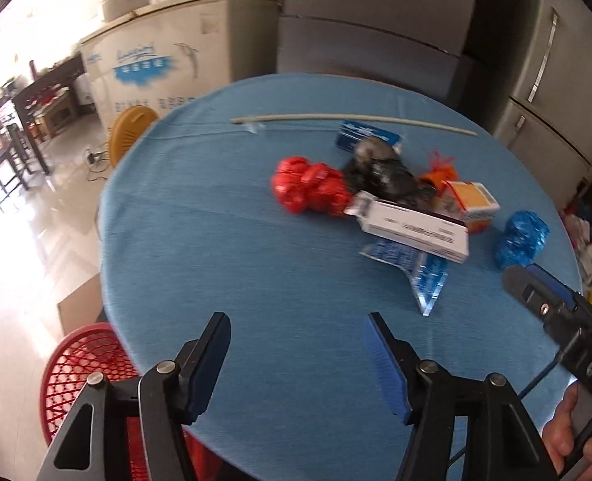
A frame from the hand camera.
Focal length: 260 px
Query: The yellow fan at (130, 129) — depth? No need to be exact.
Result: Approximately 813 millimetres.
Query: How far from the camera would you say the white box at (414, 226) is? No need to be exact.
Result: Approximately 217 millimetres.
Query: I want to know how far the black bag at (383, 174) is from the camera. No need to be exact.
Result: 265 millimetres from the camera.
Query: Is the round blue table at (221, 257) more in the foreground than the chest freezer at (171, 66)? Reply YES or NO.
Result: YES.
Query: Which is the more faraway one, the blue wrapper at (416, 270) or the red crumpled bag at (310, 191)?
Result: Looks like the red crumpled bag.
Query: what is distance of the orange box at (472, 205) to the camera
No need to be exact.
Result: 232 millimetres or so.
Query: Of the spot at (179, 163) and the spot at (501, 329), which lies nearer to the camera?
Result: The spot at (501, 329) is the nearer one.
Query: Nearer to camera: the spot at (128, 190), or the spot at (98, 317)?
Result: The spot at (128, 190).
